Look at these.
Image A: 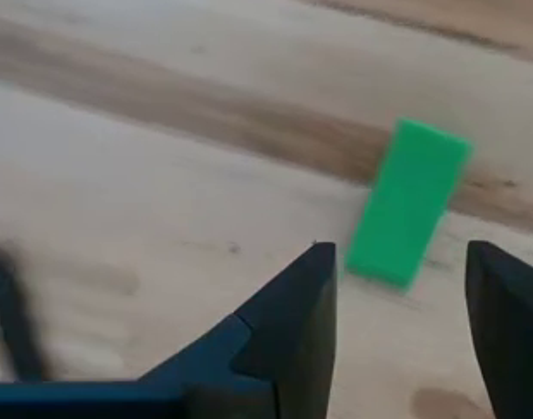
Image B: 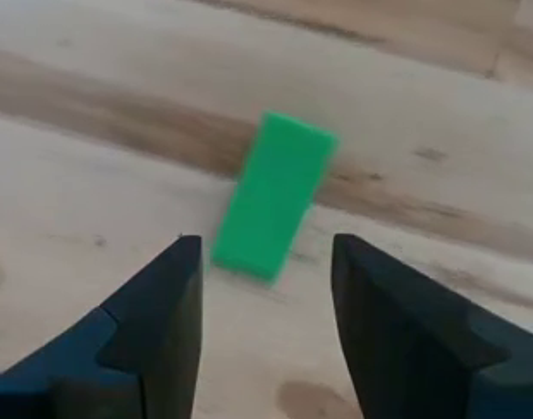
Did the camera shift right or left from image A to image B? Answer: Right.
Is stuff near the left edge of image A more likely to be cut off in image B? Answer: Yes.
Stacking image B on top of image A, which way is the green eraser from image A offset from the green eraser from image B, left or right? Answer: Right.
